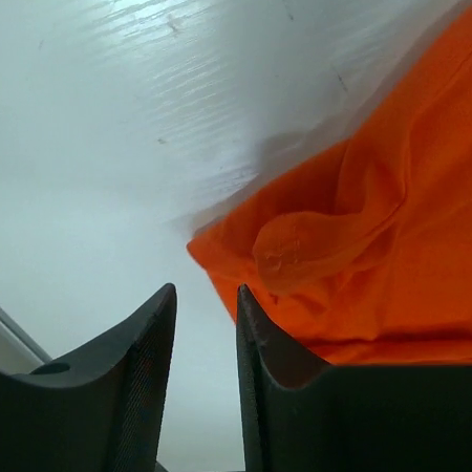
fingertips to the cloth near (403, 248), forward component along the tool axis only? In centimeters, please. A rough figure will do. Looks like 3 cm.
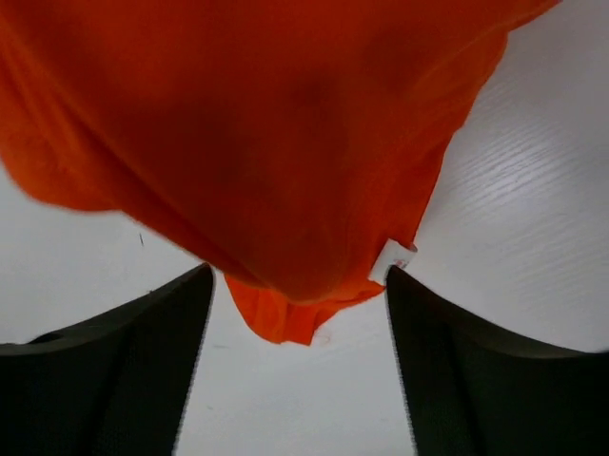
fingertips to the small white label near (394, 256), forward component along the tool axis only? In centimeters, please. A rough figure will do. Looks like 2 cm.
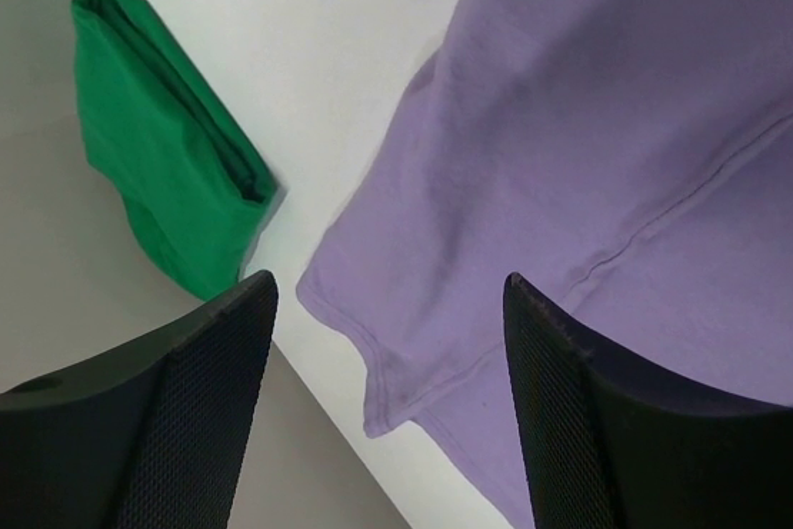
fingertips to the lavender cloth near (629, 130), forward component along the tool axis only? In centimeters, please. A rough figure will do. Looks like 5 cm.
